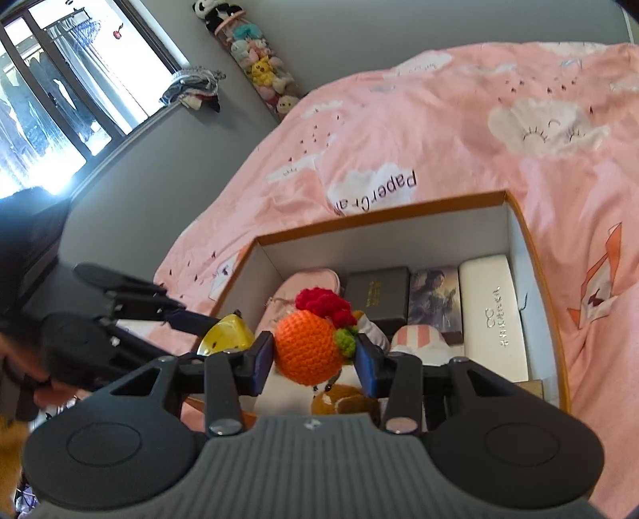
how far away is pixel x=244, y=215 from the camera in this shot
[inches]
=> roughly 22.5 in
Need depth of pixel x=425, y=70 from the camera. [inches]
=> roughly 28.5 in
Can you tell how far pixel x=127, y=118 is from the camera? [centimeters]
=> roughly 139.5 cm
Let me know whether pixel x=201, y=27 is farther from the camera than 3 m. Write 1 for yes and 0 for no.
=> 0
